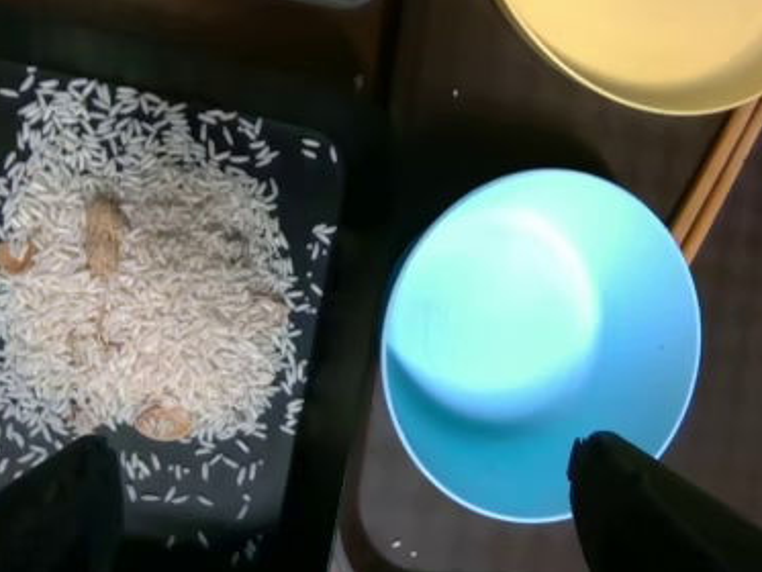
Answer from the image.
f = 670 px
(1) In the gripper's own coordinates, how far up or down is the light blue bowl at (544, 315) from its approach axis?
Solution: 75 millimetres down.
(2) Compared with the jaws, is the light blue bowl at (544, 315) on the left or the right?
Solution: right
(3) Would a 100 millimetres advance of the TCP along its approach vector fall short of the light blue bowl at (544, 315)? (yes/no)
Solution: Yes.
